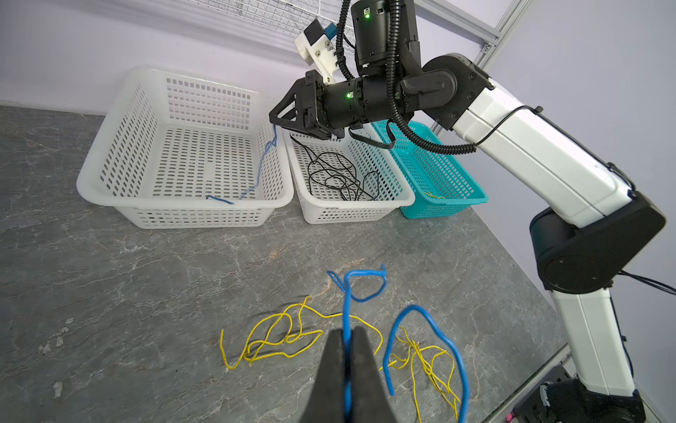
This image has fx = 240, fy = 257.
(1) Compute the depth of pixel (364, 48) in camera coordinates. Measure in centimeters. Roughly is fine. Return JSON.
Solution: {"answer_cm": 28}
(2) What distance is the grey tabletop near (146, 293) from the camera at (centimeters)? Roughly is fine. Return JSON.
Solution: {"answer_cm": 33}
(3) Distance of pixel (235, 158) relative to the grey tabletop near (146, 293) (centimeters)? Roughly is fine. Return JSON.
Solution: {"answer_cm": 30}
